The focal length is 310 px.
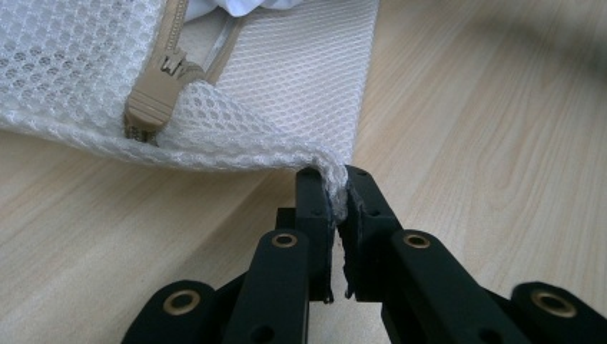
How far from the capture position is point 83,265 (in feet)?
0.33

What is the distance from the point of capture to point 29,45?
3.73 inches

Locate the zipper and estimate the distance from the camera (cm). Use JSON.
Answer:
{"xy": [153, 101], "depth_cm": 8.6}

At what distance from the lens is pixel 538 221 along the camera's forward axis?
0.510 ft

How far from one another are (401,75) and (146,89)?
0.461 feet

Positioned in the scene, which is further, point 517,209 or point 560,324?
point 517,209

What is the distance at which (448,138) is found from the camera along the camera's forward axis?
0.17 meters

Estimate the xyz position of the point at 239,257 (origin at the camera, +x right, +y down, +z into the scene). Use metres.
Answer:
(-0.023, 0.031, 0.114)

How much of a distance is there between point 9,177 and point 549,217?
0.23 m

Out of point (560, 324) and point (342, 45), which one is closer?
point (560, 324)

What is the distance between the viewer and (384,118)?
16.1cm

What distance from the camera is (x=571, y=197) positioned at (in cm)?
16.9

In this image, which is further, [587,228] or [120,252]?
[587,228]

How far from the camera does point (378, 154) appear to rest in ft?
0.49

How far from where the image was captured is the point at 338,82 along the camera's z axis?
0.532ft

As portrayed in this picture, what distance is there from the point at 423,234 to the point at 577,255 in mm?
137

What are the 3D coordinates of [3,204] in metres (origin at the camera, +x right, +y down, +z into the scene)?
(-0.100, 0.011, 0.103)

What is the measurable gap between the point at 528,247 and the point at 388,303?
0.12 m
